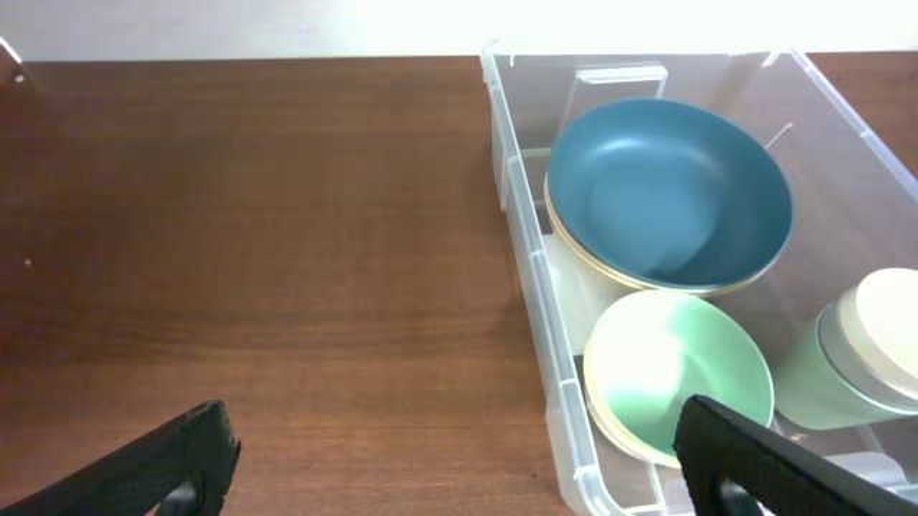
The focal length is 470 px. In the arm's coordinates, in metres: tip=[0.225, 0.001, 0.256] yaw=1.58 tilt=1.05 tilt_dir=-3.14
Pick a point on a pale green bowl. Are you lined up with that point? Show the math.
Pale green bowl: pixel (670, 351)
Spot straight below the gripper: below the picture
Gap right in the picture ≈ 0.174 m
Gap up in the picture ≈ 0.125 m
Picture right, in the arm's axes = (cos(yaw), sin(yaw)) = (cos(1.58), sin(1.58)) = (-0.009, 1.000)
Picture up, in the arm's axes = (-sin(yaw), cos(yaw)) = (-1.000, -0.009)
Move = gap right · picture right + gap up · picture up = 0.174 · (-0.009, 1.000) + 0.125 · (-1.000, -0.009) = (-0.127, 0.173) m
New position = tip + move = (0.225, 0.001) + (-0.127, 0.173) = (0.098, 0.174) m
Distance to move = √((-0.127)² + 0.173²) = 0.215 m
Lined up (within 0.02 m)? 0.215 ≥ 0.02, so no
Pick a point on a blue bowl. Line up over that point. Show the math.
Blue bowl: pixel (670, 202)
Spot straight below the gripper: below the picture
Gap right in the picture ≈ 0.203 m
Gap up in the picture ≈ 0.271 m
Picture right, in the arm's axes = (cos(yaw), sin(yaw)) = (cos(1.58), sin(1.58)) = (-0.009, 1.000)
Picture up, in the arm's axes = (-sin(yaw), cos(yaw)) = (-1.000, -0.009)
Move = gap right · picture right + gap up · picture up = 0.203 · (-0.009, 1.000) + 0.271 · (-1.000, -0.009) = (-0.273, 0.201) m
New position = tip + move = (0.225, 0.001) + (-0.273, 0.201) = (-0.048, 0.202) m
Distance to move = √((-0.273)² + 0.201²) = 0.339 m
Lined up before moving (within 0.02 m)? 0.339 ≥ 0.02, so no
